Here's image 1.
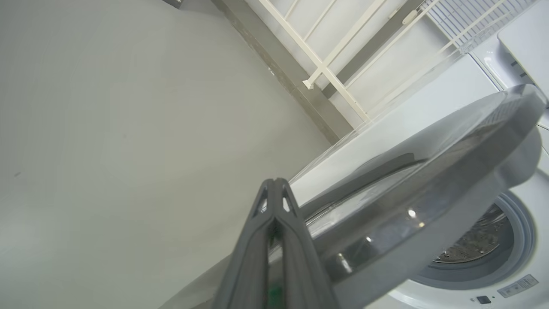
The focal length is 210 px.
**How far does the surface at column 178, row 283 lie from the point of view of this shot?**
I'd estimate 54.9 centimeters.

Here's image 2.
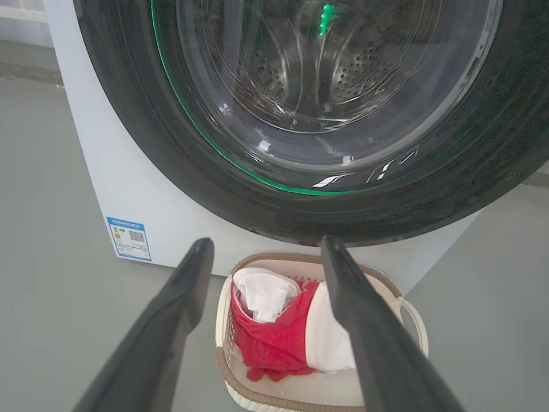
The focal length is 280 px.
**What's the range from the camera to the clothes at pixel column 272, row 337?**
I'd estimate 40.2 centimeters.

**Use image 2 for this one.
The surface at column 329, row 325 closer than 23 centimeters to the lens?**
No.

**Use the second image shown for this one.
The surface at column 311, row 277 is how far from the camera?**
Maybe 47.4 centimeters.

